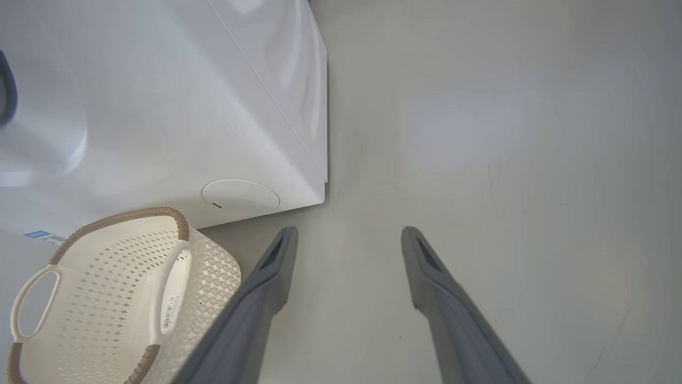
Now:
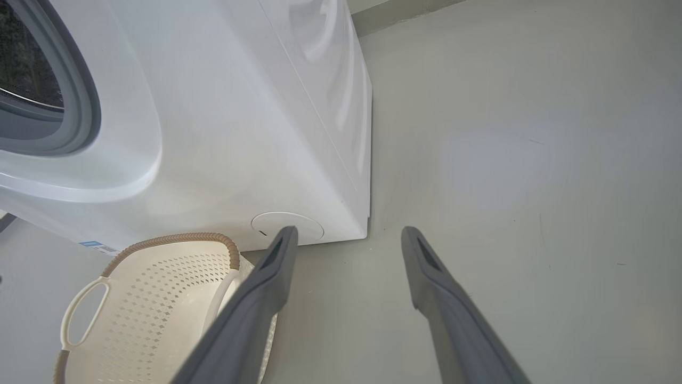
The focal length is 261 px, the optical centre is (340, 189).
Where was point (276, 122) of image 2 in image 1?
[199, 75]
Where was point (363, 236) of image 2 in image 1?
[321, 201]
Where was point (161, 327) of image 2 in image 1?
[123, 313]
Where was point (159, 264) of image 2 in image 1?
[111, 248]
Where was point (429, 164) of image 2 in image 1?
[385, 124]
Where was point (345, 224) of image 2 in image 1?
[302, 192]
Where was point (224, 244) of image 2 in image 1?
[172, 217]
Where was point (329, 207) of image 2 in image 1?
[278, 171]
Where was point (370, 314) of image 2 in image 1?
[331, 276]
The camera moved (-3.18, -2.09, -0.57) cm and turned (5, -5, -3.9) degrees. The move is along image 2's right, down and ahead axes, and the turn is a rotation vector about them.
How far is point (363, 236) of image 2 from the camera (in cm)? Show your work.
Match in image 1: (321, 201)
Lens distortion: small
Without the rotation = (321, 201) rotated by (-5, 5, 3.9) degrees = (342, 223)
Disparity in x = 342 - 363 = -21 px
Pixels from centre = 342 - 340 = 2 px
Depth = (focal length * move right - pixels from centre * move ahead) / disparity = (261 * (-3.18) - 2 * (-0.57)) / (-21) = (-829.98 - (-1.14)) / (-21) = -828.84 / (-21) = 39.5 cm
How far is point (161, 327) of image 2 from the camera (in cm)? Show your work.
Match in image 1: (123, 313)
Lens distortion: too large to triangulate
Estimated depth: about 46.7 cm
